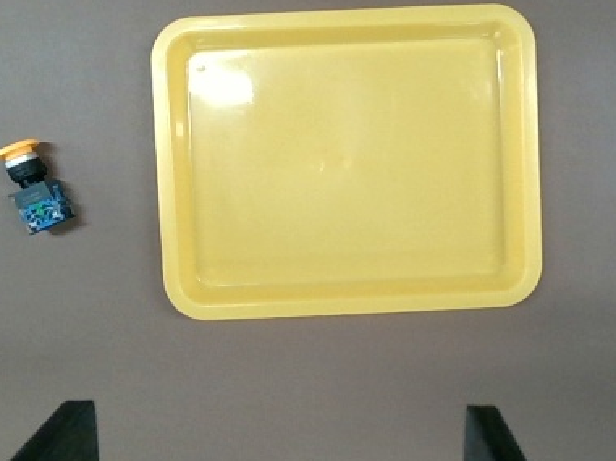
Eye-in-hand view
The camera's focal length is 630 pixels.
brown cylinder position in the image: No brown cylinder in view
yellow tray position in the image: x=341, y=164
